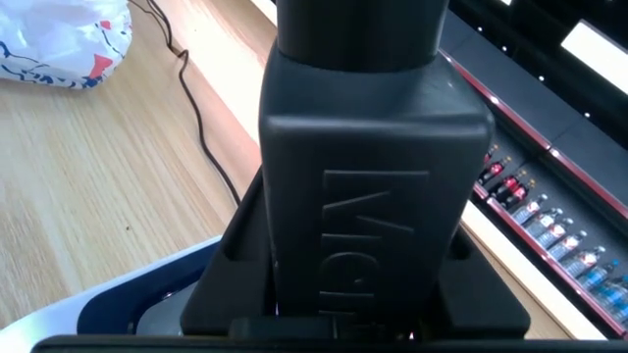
Which object has the greater depth, the surface at (26, 185) or the surface at (297, 261)?
1: the surface at (26, 185)
2: the surface at (297, 261)
Answer:
1
Which of the surface at (247, 49) or the surface at (19, 262) is the shorter distance from the camera?
1: the surface at (247, 49)
2: the surface at (19, 262)
Answer:
2
The surface at (47, 66) is how far from the camera?
1: 13.5 cm
2: 21.8 cm
Answer:
2
For this image, determine the depth of the surface at (532, 167).
1: 191.4 cm
2: 351.9 cm
3: 646.9 cm
4: 104.1 cm
Answer:
1
The surface at (452, 205) is how far from the camera?
1: 5.8 cm
2: 8.8 cm
Answer:
1
Estimate the true distance between the surface at (26, 185) and the surface at (47, 66).
1: 92.1 cm
2: 9.4 cm
3: 43.0 cm
4: 20.1 cm
Answer:
2
Distance of the surface at (452, 205) relative to the surface at (19, 262)?
1: 18.6 cm
2: 36.6 cm
3: 26.1 cm
Answer:
1
